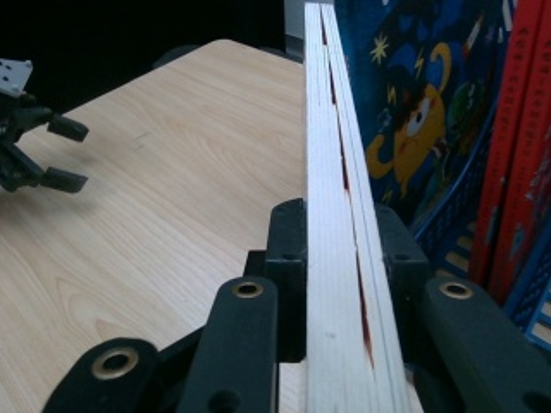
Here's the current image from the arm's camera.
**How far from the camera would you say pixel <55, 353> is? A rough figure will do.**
32cm

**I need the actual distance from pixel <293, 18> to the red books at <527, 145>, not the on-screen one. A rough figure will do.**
191cm

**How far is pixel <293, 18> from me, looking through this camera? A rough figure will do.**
187cm

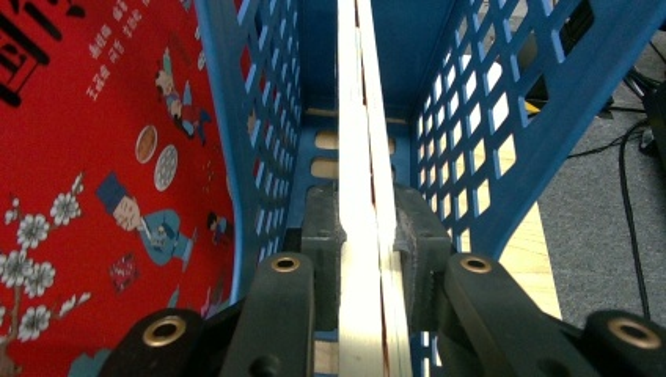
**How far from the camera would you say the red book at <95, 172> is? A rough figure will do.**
9cm

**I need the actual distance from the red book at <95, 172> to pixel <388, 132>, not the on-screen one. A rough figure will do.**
20cm

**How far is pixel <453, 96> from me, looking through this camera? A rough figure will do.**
17cm

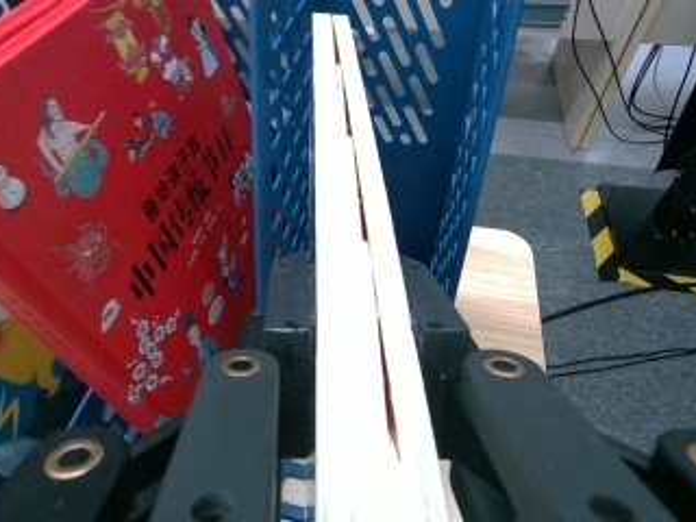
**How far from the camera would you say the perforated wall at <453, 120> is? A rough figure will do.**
27cm

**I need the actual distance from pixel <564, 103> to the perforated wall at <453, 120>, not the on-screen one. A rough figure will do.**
156cm

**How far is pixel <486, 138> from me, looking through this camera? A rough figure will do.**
16cm

